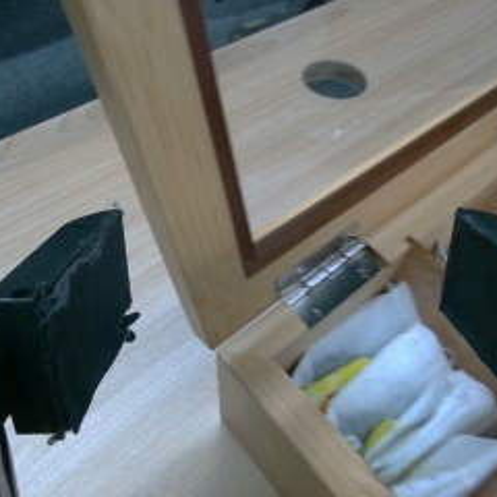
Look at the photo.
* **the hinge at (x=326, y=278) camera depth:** 15.2 centimeters
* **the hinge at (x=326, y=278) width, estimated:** 1.7 centimeters
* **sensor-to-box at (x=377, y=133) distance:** 30.9 centimeters
